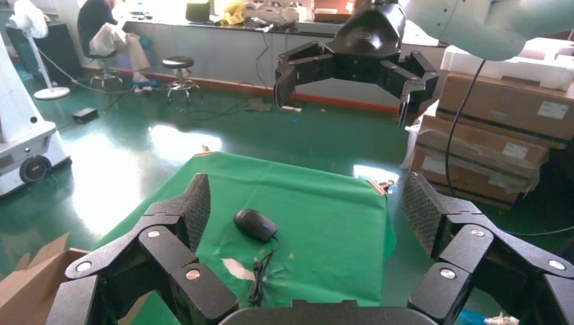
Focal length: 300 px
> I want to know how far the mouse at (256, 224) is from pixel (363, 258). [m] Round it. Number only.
0.24
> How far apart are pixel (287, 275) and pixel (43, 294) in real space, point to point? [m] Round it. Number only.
0.43
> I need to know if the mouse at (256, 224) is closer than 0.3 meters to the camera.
no
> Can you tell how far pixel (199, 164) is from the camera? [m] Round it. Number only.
0.88
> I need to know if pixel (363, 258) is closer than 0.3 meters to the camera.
no
